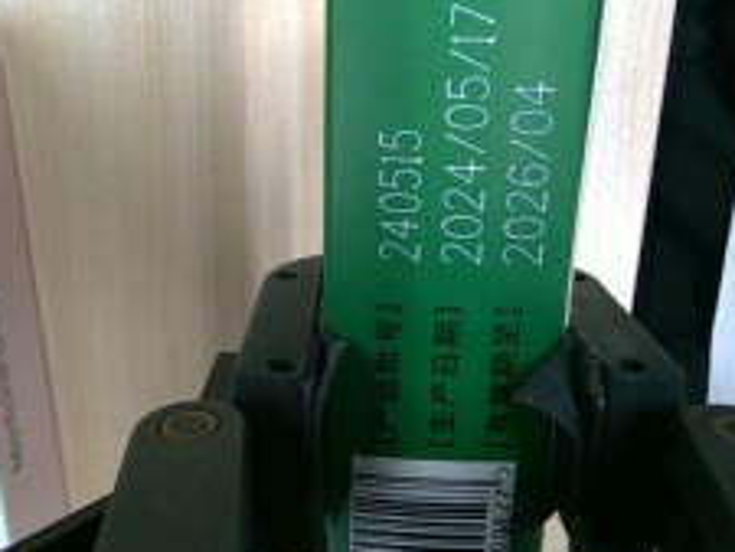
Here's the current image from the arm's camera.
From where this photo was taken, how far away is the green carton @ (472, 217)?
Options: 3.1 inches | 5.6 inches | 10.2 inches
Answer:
3.1 inches
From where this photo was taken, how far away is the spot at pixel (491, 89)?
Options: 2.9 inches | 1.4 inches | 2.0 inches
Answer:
2.9 inches
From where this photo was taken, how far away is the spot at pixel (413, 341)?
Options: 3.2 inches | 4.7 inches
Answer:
3.2 inches
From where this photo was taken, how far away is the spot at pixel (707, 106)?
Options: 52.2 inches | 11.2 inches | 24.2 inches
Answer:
11.2 inches
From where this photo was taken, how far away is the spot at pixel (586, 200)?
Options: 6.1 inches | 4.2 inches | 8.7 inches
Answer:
8.7 inches
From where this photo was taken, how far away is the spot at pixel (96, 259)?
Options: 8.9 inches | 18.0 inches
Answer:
8.9 inches
